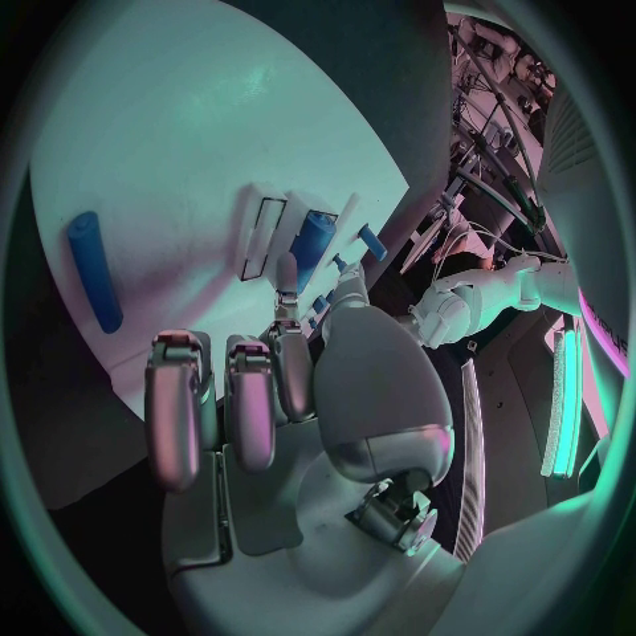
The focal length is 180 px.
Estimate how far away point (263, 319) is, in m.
0.22
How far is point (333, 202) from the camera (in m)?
0.15
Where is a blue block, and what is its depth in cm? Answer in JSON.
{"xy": [314, 245], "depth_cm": 12.4}
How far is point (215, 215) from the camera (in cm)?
8.5
